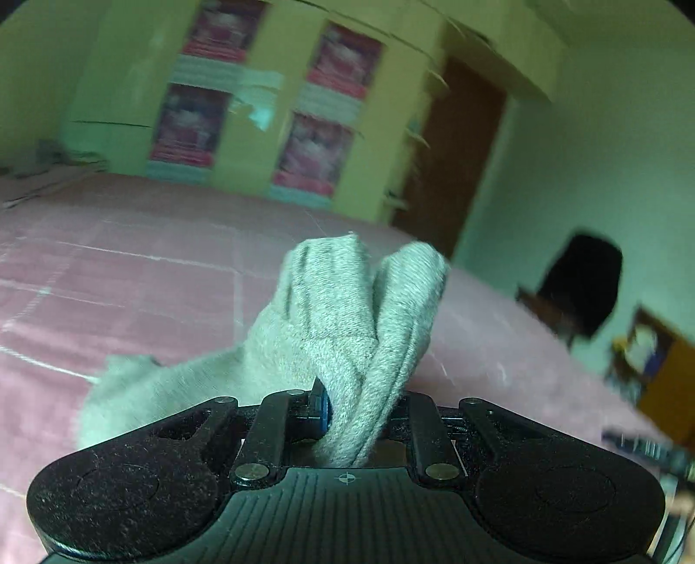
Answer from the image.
Q: Tell me how far into the scene the surface at (572,262) sits, measured from the camera. No need to be exact. Don't use digits.
A: One thousand eight hundred forty-one millimetres.
Q: Along the viewing direction, how far away is the surface at (584,384)? No need to be exact. Don't use digits.
A: Four hundred eighty-two millimetres.
Q: Judging from the image, how far is the bed at (130,282) from the surface at (544,329)? No need to be exact. Don't use digits.
A: Eight hundred fifty-four millimetres.
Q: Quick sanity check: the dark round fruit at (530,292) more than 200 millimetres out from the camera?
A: Not in view.
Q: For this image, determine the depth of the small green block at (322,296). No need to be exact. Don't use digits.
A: Not visible.
